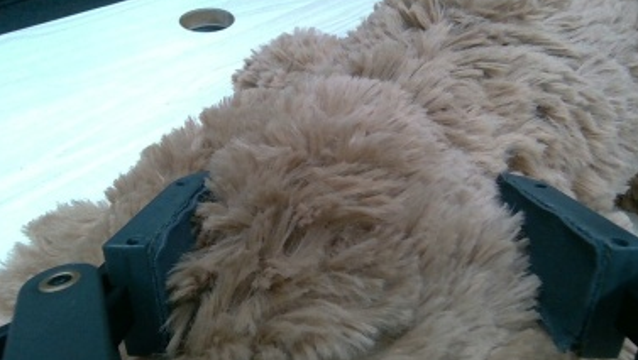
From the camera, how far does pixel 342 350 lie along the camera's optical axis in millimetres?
63

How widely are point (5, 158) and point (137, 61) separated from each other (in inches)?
4.55

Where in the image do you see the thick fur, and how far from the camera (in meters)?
[356,229], 0.073 meters

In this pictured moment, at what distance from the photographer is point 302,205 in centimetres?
7.4

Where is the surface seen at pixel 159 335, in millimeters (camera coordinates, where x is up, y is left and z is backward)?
(-29, 30, -69)

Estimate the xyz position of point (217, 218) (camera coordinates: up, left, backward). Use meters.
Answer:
(-0.008, 0.021, -0.076)

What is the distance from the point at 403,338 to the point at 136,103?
249mm

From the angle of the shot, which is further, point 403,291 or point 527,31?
point 527,31

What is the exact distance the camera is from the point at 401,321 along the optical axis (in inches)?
2.64

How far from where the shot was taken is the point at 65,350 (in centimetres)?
4.7

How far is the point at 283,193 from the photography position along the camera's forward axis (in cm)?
7.6

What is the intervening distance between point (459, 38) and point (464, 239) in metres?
0.08

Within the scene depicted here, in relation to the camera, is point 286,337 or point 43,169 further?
point 43,169

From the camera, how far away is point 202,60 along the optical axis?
295mm

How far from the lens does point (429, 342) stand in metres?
0.07

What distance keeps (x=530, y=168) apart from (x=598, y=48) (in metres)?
0.09

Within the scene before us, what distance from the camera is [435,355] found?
0.217 feet

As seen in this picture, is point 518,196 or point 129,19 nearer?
point 518,196
